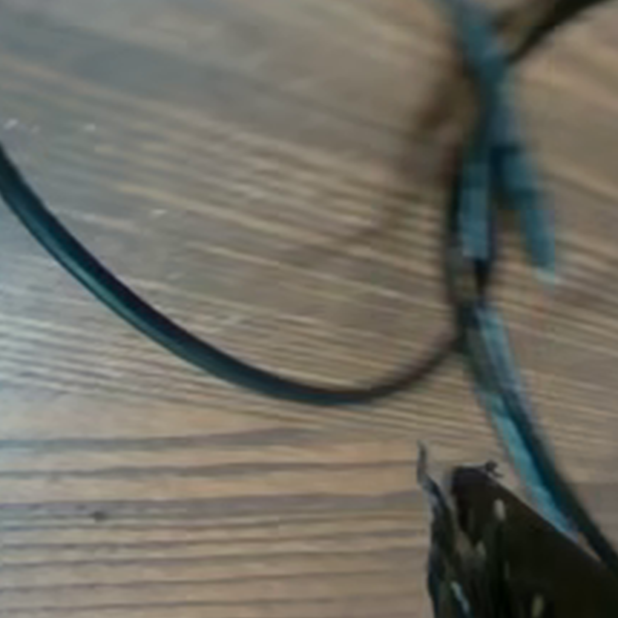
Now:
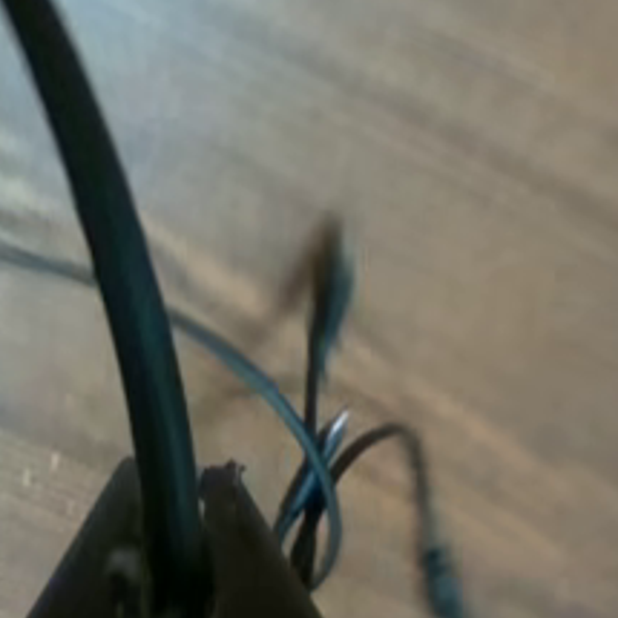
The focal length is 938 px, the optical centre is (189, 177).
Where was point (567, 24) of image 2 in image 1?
out of view
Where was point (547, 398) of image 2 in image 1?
out of view
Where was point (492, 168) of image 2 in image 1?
out of view
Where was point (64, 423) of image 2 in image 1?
out of view
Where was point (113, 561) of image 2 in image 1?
on the gripper
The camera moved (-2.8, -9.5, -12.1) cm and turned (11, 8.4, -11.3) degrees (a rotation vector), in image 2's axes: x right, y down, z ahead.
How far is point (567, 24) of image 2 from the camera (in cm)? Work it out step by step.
Match in image 1: out of view, so can't triangulate
Depth ≈ 32.0 cm
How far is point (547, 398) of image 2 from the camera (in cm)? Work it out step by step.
Match in image 1: out of view, so can't triangulate
Depth ≈ 37.4 cm
